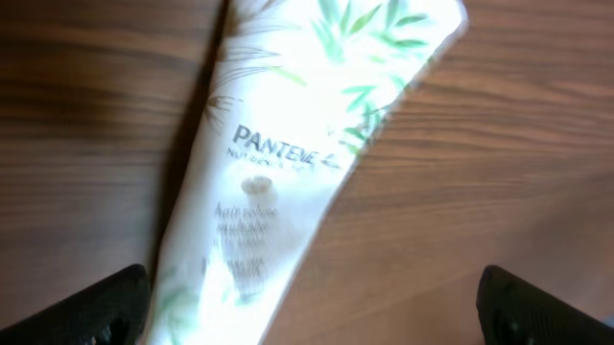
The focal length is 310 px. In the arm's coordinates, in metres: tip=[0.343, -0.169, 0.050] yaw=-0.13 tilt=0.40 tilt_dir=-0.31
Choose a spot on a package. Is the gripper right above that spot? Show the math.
Package: at (320, 58)
Spot straight below the gripper: (255, 185)
Offset right in the picture ≈ 0.024 m
Offset up in the picture ≈ 0.058 m
Picture right, in the arm's axes = (cos(yaw), sin(yaw)) = (cos(-0.13), sin(-0.13)) = (0.992, -0.130)
Picture up, in the arm's axes = (-sin(yaw), cos(yaw)) = (0.130, 0.992)
Move = offset right × picture right + offset up × picture up = 0.024 × (0.992, -0.130) + 0.058 × (0.130, 0.992) = (0.031, 0.054) m
Goal = tip + move = (0.343, -0.169) + (0.031, 0.054) = (0.374, -0.115) m
Distance to move = √(0.031² + 0.054²) = 0.062 m
Lined up (within 0.02 m)? 0.062 ≥ 0.02, so no
